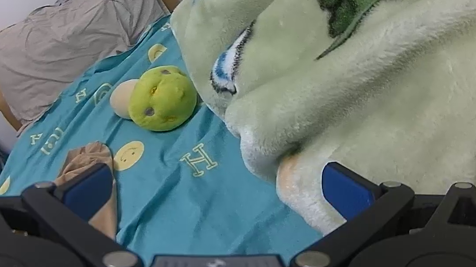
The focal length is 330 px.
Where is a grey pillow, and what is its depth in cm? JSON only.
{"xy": [70, 47], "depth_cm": 105.1}
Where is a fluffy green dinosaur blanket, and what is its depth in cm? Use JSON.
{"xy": [411, 25], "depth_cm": 13.2}
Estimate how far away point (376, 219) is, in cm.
6.9
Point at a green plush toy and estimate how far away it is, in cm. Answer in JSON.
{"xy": [164, 101], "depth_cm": 56.4}
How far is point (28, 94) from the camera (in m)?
1.040
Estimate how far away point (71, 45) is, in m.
1.051
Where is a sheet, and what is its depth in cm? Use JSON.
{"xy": [177, 189], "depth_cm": 44.1}
